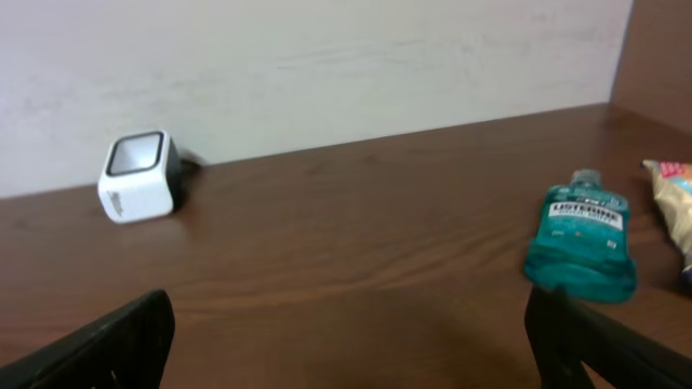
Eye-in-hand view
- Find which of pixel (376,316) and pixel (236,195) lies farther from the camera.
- Pixel (236,195).
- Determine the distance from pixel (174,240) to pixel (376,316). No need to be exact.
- 270 mm.
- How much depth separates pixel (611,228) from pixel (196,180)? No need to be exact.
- 257 mm.
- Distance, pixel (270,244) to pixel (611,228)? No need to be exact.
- 332 mm.
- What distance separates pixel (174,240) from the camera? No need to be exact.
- 427 mm.
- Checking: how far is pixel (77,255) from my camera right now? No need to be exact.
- 426 mm.
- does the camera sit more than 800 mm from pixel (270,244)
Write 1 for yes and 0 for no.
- 0
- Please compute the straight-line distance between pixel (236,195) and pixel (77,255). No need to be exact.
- 204 mm.
